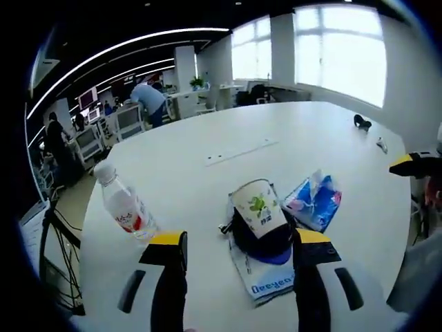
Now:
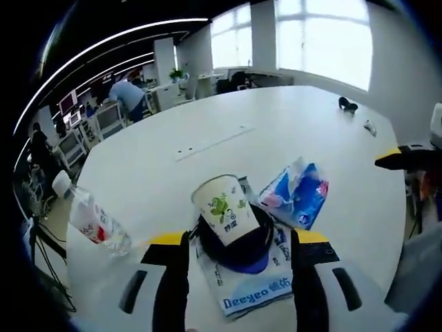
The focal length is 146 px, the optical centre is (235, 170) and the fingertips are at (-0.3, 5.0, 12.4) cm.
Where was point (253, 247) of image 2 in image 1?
[280, 241]
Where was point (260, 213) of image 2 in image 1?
[286, 214]
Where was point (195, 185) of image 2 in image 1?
[225, 188]
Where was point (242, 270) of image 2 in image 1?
[268, 260]
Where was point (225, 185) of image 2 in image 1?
[262, 187]
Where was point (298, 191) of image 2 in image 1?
[316, 198]
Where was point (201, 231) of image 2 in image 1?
[234, 226]
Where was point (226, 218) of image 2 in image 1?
[263, 213]
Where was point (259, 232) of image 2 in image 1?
[284, 229]
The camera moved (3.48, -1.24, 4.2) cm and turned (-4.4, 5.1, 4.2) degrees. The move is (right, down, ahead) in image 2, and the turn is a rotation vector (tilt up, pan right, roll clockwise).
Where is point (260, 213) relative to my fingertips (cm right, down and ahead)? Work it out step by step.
In image 1: (286, 214)
Lens distortion: too large to triangulate
Depth by eye ≈ 22.1 cm
Right of the camera ≈ 3.9 cm
Down from the camera ≈ 6.7 cm
From the fingertips = (right, down, depth) - fingertips = (3.9, 6.7, 22.1) - (-0.3, 5.0, 12.4) = (4.2, 1.7, 9.7) cm
Between the fingers? no
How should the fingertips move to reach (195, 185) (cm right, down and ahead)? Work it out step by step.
In image 1: (225, 188)
Lens distortion: too large to triangulate
Depth by eye ≈ 30.1 cm
Right of the camera ≈ -8.6 cm
Down from the camera ≈ 3.1 cm
From the fingertips = (right, down, depth) - fingertips = (-8.6, 3.1, 30.1) - (-0.3, 5.0, 12.4) = (-8.3, -1.9, 17.7) cm
Between the fingers? no
